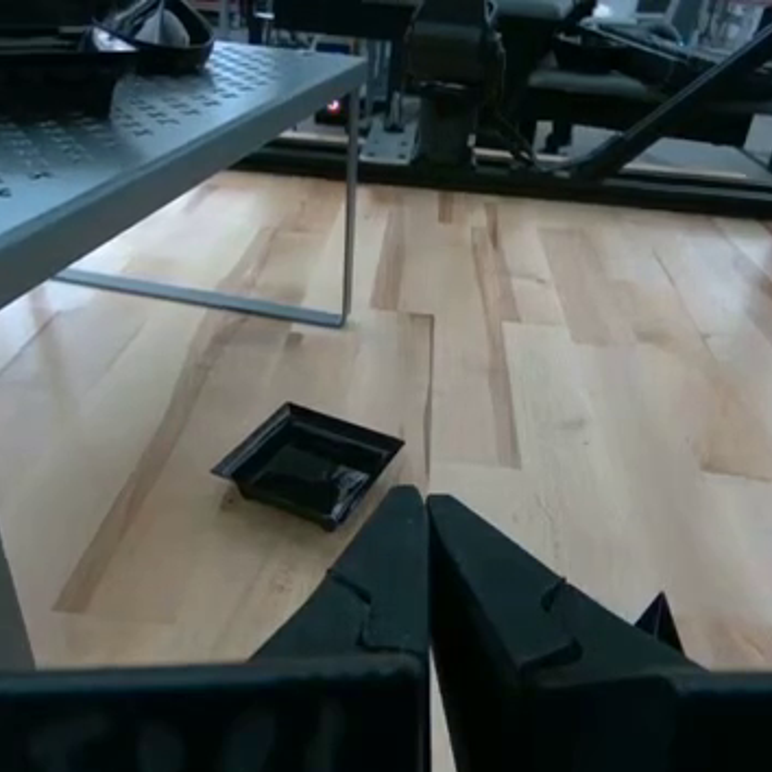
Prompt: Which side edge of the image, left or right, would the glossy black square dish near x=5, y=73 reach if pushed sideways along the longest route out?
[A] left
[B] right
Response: [B] right

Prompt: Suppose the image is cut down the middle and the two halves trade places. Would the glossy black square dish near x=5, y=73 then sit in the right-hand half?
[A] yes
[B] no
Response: [A] yes

